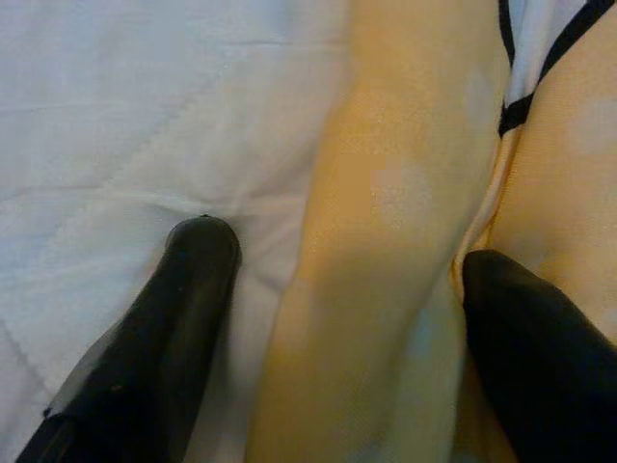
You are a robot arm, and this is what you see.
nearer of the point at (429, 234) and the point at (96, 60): the point at (429, 234)
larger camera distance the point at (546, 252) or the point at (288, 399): the point at (546, 252)
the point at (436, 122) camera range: 8 cm
